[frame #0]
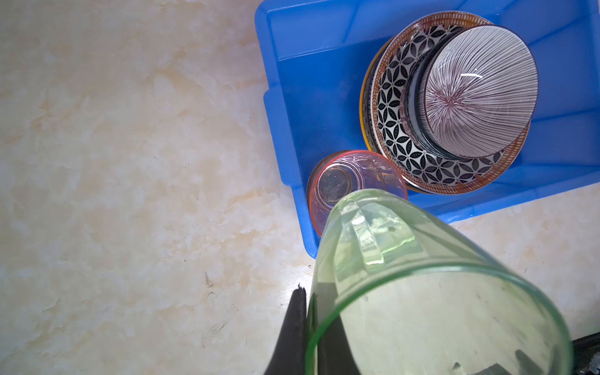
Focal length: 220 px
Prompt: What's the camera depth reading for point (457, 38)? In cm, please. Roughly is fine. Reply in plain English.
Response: In this image, the depth of point (457, 38) is roughly 19 centimetres.

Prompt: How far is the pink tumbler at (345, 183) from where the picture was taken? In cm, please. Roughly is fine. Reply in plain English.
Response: From where the picture was taken, the pink tumbler at (345, 183) is about 19 centimetres away.

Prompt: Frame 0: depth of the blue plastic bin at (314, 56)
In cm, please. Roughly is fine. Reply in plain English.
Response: The distance from the camera to the blue plastic bin at (314, 56) comes out to 30 centimetres.

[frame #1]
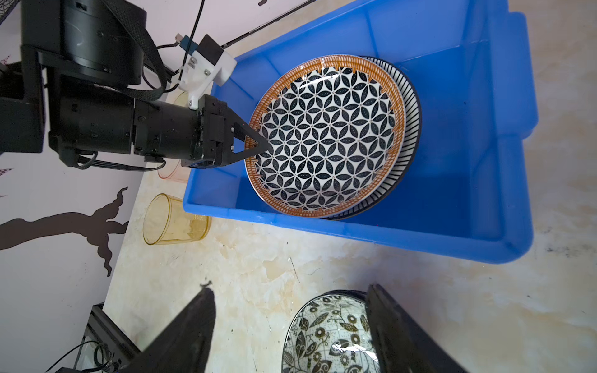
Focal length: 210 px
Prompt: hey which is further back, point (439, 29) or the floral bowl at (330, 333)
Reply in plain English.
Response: Between the floral bowl at (330, 333) and point (439, 29), the one that lies farther from the camera is point (439, 29).

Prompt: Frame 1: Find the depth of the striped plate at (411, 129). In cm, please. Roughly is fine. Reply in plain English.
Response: In camera coordinates, the striped plate at (411, 129) has a depth of 21 centimetres.

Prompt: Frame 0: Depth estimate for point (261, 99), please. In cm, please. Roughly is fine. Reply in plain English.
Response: Relative to the camera, point (261, 99) sits at a depth of 31 centimetres.

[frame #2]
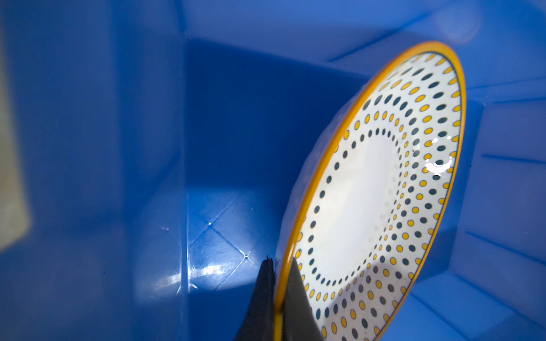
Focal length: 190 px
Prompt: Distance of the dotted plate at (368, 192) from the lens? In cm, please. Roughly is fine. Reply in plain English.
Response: The depth of the dotted plate at (368, 192) is 16 centimetres.

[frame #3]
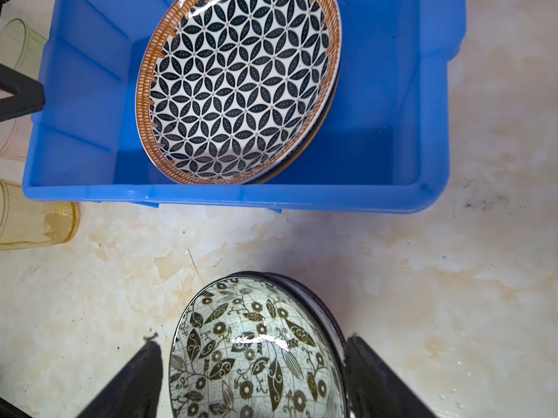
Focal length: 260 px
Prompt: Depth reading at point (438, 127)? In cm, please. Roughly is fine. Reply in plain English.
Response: Point (438, 127) sits 13 centimetres from the camera.

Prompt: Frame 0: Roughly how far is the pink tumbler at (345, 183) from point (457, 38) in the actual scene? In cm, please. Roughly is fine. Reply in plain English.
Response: The distance separating the pink tumbler at (345, 183) and point (457, 38) is roughly 16 centimetres.

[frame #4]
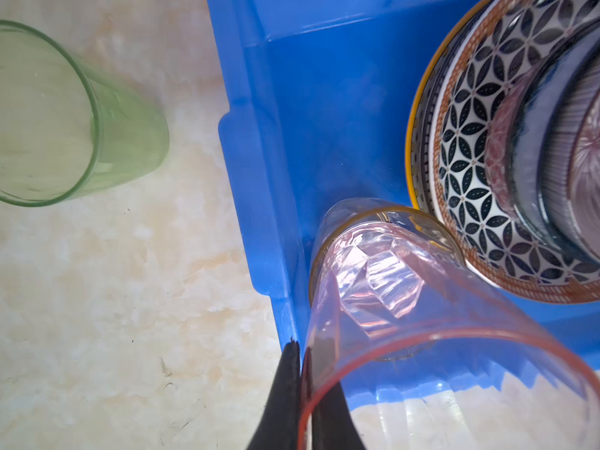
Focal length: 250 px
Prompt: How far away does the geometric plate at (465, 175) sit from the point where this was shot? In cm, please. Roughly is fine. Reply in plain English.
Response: Judging by eye, the geometric plate at (465, 175) is 19 centimetres from the camera.

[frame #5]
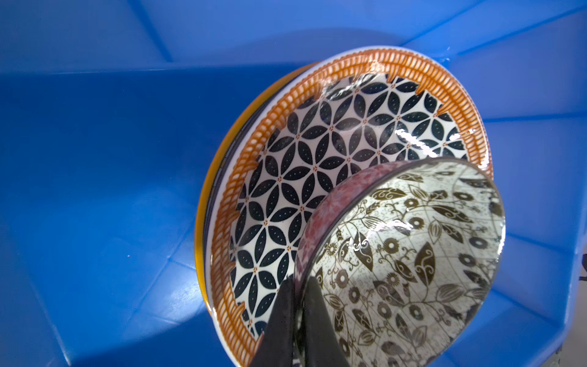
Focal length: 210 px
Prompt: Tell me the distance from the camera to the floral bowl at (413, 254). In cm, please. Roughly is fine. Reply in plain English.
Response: In camera coordinates, the floral bowl at (413, 254) has a depth of 14 centimetres.

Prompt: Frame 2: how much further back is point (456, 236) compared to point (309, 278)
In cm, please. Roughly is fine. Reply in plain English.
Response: The front-to-back separation from point (309, 278) back to point (456, 236) is 13 centimetres.

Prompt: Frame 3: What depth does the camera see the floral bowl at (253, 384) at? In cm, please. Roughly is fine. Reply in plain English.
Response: Measured from the camera, the floral bowl at (253, 384) is 20 centimetres away.

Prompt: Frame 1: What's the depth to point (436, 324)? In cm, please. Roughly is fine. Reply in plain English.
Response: Point (436, 324) appears at a camera distance of 20 centimetres.

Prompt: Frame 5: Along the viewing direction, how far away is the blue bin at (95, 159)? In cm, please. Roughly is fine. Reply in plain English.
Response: Measured from the camera, the blue bin at (95, 159) is 11 centimetres away.

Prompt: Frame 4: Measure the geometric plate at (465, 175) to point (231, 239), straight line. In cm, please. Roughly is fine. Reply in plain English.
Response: The geometric plate at (465, 175) and point (231, 239) sit about 20 centimetres from each other.

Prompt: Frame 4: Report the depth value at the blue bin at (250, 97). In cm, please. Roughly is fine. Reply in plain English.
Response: Along the camera's viewing axis, the blue bin at (250, 97) is 12 centimetres out.

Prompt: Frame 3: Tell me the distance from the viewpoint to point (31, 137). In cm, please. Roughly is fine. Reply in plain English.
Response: The photo places point (31, 137) at a depth of 24 centimetres.

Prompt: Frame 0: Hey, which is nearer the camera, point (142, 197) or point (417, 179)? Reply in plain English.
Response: Of point (142, 197) and point (417, 179), the one in front from the camera's view is point (417, 179).

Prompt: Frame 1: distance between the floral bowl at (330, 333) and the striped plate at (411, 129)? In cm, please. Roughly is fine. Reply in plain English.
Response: A string stretched from the floral bowl at (330, 333) to the striped plate at (411, 129) would measure 20 centimetres.

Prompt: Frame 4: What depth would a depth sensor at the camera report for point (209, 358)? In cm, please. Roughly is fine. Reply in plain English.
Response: The range from the camera to point (209, 358) is 26 centimetres.

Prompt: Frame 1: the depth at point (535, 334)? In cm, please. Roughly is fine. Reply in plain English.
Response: The distance between the lens and point (535, 334) is 17 centimetres.

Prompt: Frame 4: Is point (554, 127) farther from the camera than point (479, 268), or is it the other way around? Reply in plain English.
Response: Of point (554, 127) and point (479, 268), the one farther from the camera is point (479, 268).

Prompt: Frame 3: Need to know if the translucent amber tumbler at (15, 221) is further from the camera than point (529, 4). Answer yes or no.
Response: Yes

